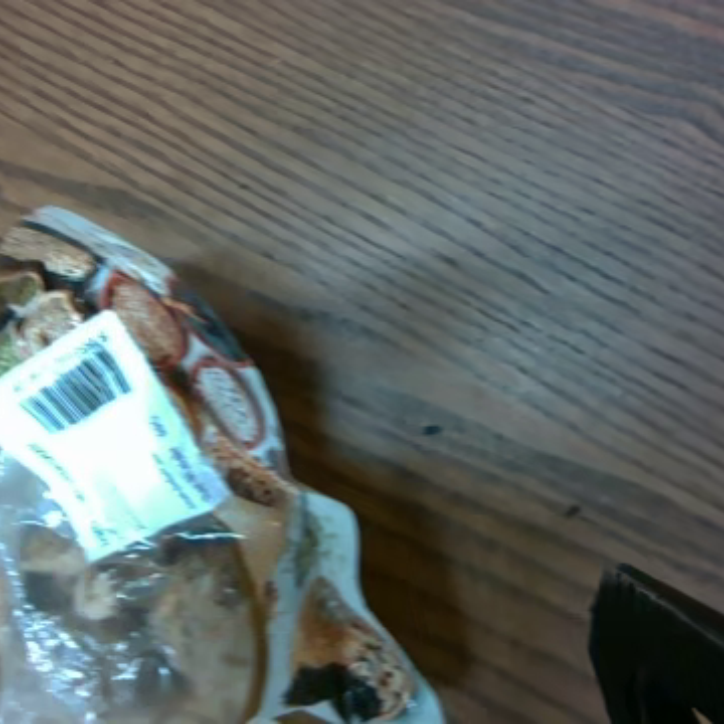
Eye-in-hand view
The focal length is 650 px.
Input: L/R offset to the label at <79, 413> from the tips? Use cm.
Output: left: 3.9 cm
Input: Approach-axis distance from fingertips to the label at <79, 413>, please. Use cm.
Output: approximately 4.4 cm
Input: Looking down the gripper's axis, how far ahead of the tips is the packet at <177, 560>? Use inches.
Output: approximately 1.4 in
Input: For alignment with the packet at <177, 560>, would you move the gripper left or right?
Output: left
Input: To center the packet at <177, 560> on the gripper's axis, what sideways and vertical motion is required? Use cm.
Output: left: 2.0 cm, down: 2.6 cm
